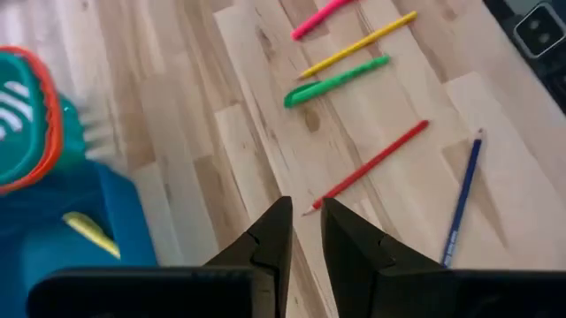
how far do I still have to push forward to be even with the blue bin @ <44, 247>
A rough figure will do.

Around 20 centimeters forward.

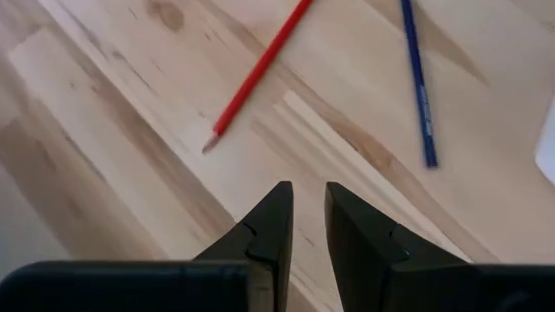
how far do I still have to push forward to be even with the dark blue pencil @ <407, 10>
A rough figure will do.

Around 17 centimeters forward.

